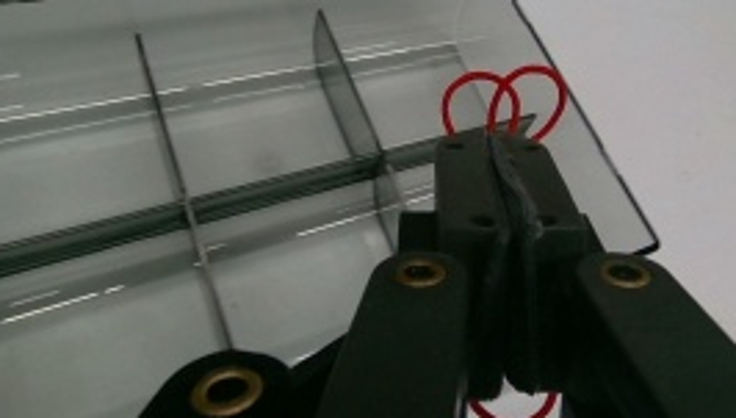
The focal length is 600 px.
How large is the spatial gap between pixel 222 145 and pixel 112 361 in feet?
0.241

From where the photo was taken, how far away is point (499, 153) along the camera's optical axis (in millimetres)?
107

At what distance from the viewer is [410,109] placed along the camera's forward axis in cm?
22.7

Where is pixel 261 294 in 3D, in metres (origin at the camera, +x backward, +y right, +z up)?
(-0.189, -0.031, -0.026)

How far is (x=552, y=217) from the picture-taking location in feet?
0.276

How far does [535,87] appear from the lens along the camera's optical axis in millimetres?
215

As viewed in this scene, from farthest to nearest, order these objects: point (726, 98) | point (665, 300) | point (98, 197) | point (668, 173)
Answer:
point (726, 98) → point (668, 173) → point (98, 197) → point (665, 300)

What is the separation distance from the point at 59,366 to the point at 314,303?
68 mm

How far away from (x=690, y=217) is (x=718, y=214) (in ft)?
0.047

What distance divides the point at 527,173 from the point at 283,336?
0.111 meters

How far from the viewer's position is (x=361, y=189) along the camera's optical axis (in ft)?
0.679

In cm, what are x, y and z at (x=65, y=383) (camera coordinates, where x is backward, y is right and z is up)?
(-17.0, -7.8, -4.5)

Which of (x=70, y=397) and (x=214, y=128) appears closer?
(x=70, y=397)

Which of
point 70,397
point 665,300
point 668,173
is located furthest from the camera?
point 668,173

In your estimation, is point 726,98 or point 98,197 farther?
point 726,98

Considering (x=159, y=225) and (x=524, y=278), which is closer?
(x=524, y=278)

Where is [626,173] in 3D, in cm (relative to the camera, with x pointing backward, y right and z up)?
(-23.1, 10.4, 1.4)

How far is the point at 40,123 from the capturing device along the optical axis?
0.656ft

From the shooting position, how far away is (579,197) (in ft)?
0.654

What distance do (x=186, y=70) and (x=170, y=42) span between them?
11 millimetres

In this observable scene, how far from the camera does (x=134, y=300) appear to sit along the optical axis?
0.594ft

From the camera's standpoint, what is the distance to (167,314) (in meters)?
0.181

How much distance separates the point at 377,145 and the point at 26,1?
0.103 meters
